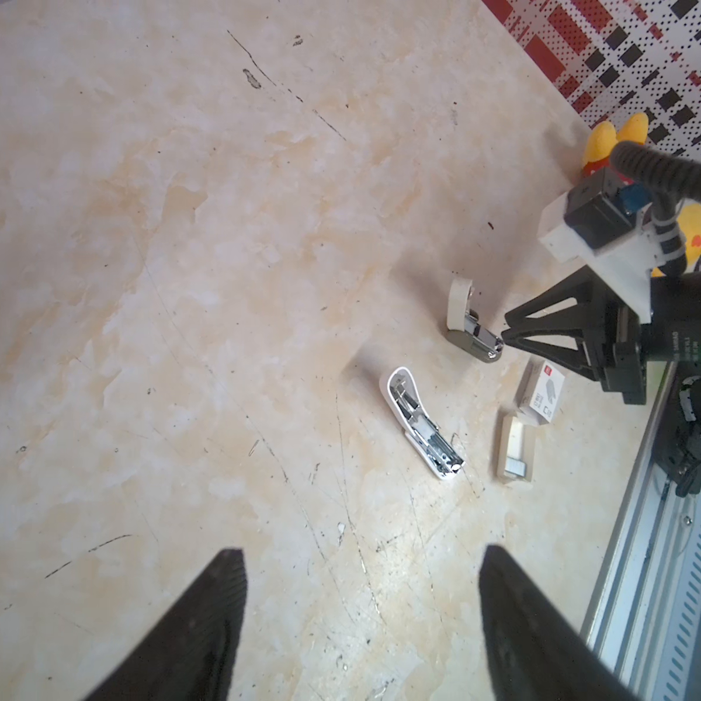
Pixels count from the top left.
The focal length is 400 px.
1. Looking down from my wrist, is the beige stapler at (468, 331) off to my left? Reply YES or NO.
NO.
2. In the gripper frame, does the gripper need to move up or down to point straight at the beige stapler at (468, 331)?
down
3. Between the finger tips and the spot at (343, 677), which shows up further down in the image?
The spot at (343, 677).
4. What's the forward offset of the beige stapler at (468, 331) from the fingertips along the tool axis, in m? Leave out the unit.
0.282
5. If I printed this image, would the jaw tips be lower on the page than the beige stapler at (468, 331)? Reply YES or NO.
YES.
